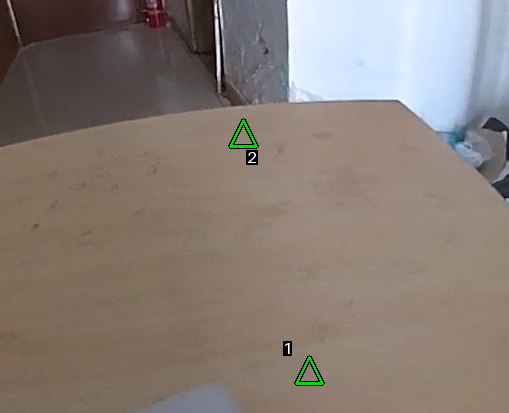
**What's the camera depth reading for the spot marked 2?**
Looks like 32.2 cm.

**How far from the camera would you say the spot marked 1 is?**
Approximately 17.0 cm.

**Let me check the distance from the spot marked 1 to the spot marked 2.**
Best guess: 18.9 cm.

